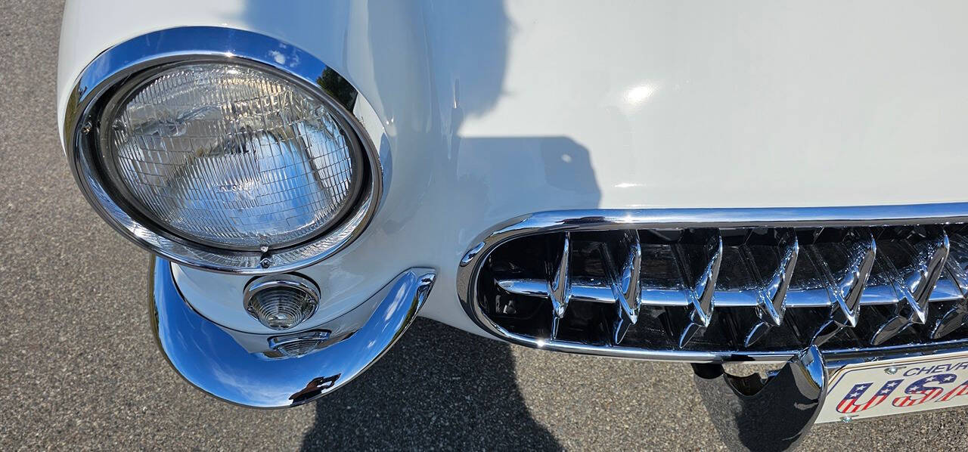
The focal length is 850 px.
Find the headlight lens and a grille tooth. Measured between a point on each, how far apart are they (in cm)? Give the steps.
Headlight lens: at (231, 155), depth ≈ 58.6 cm
Grille tooth: at (774, 292), depth ≈ 69.9 cm
Offset in the image plane ≈ 42.6 cm
Depth offset = 69.9 − 58.6 = 11.3 cm
Total distance = √(offset in the image plane² + depth offset²) = √(42.6² + 11.3²) = 44.1 cm
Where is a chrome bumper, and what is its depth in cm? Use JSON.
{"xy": [269, 372], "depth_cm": 72.3}
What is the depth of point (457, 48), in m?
0.670
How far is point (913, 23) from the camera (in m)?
0.655
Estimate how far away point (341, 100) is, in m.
0.559
